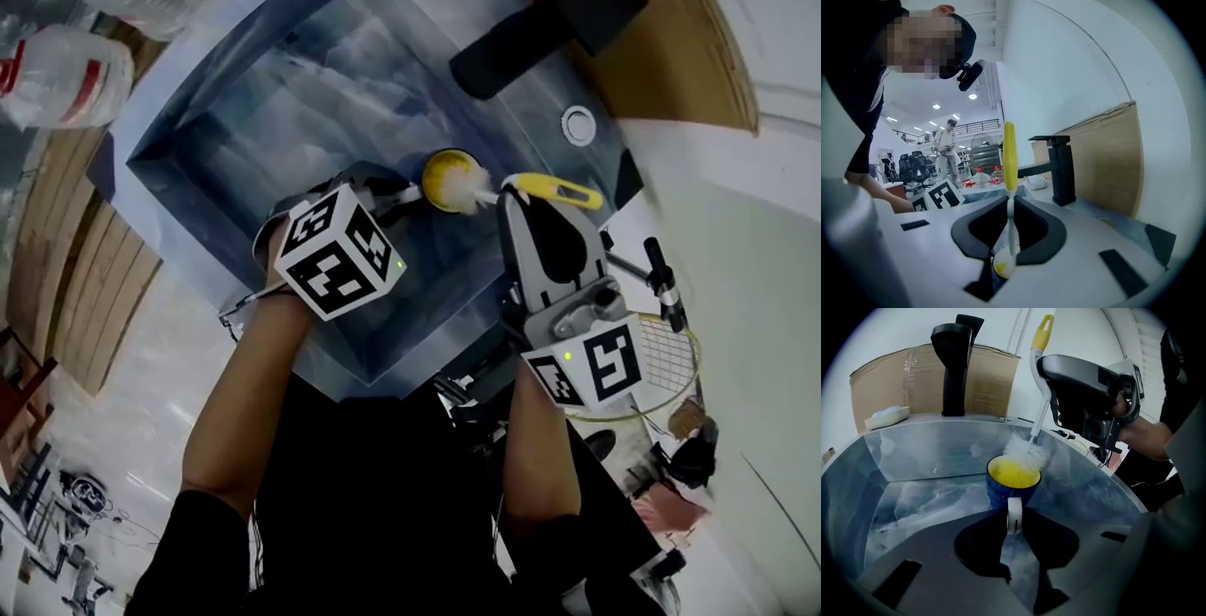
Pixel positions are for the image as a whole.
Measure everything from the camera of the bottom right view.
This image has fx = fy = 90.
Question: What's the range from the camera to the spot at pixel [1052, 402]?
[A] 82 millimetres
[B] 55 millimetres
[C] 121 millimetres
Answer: C

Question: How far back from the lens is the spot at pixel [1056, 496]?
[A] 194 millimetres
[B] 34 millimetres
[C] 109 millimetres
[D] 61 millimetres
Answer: A

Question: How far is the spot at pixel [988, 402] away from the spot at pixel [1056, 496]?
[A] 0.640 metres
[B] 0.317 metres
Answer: B

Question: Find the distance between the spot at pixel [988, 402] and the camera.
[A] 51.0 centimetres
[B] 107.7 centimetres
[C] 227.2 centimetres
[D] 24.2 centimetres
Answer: D

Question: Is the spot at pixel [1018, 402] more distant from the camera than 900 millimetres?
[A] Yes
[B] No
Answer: B

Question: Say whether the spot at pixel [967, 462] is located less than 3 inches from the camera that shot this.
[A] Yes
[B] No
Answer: B

